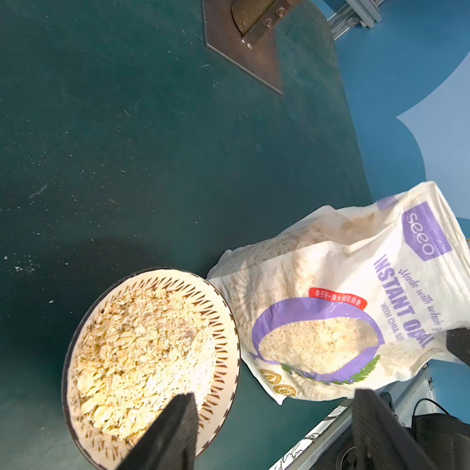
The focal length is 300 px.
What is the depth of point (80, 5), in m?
0.252
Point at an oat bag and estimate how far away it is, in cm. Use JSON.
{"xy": [348, 295], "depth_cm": 20.8}
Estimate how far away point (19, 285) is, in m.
0.184
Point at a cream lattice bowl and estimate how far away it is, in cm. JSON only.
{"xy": [176, 284], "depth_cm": 21.4}
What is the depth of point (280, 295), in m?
0.228
